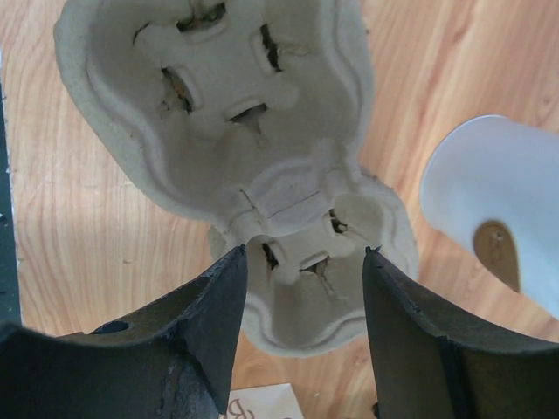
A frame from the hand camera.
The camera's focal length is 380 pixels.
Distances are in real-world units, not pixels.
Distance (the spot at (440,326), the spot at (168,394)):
54 millimetres.
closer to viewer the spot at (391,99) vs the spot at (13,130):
The spot at (13,130).
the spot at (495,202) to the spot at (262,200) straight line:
157 millimetres.
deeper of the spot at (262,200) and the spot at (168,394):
The spot at (262,200).
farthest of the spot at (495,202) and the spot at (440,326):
The spot at (495,202).
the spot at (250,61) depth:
177 millimetres.
